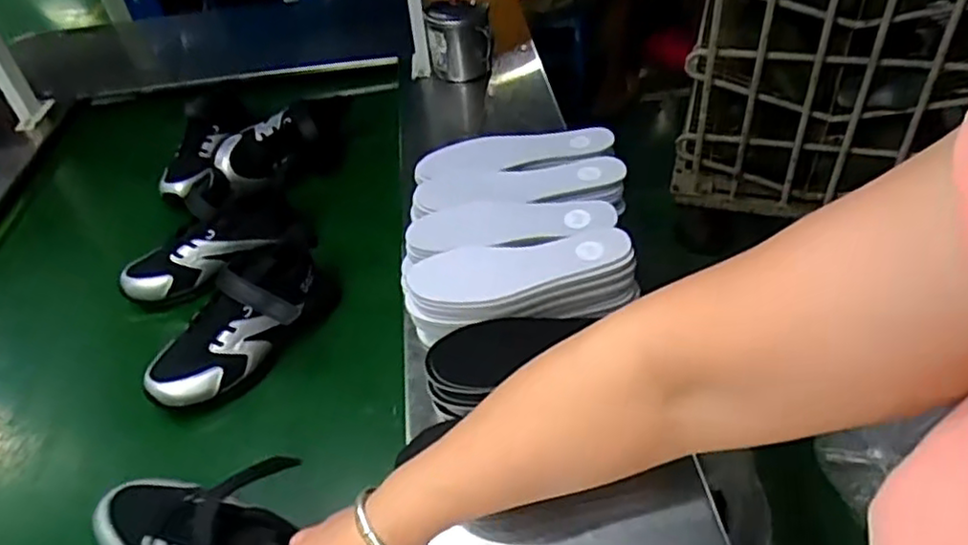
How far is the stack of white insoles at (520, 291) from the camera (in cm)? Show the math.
Edge pixels: (405, 304), (636, 262)
Physical span parallel to the image plane ≈ 22.5 cm
Span in pixels = √((636 - 405)² + (304 - 262)²) = 235 px
Focal length ≈ 680 px
Distance = focal length · physical span / span in pixels = 680 · 22.5 / 235 = 65.1 cm
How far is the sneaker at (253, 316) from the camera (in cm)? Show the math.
Edge pixels: (151, 400), (313, 257)
Physical span parallel to the image plane ≈ 21.9 cm
Span in pixels = √((313 - 151)² + (400 - 257)²) = 216 px
Distance = focal length · physical span / span in pixels = 680 · 21.9 / 216 = 68.9 cm
